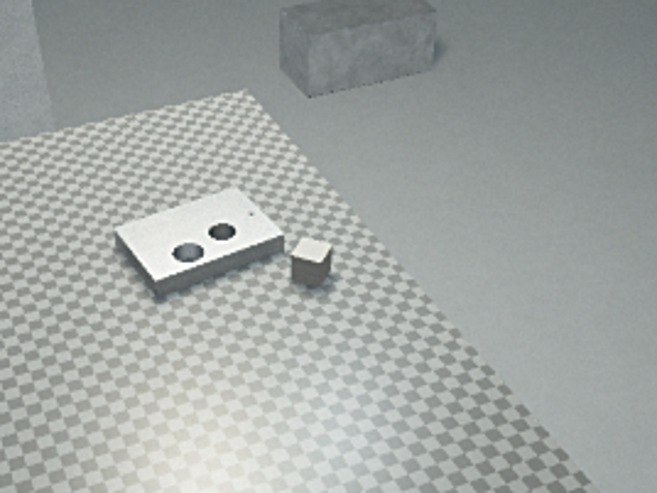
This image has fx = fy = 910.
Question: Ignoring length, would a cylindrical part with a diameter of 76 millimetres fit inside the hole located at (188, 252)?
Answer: no

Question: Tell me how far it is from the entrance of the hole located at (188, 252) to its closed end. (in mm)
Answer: 25 millimetres

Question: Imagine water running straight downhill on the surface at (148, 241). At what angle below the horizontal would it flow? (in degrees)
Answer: 0°

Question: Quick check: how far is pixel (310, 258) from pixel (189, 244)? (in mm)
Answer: 152 millimetres

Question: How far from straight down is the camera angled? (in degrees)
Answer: 53°

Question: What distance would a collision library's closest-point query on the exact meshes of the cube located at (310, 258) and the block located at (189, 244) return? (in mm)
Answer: 31 millimetres

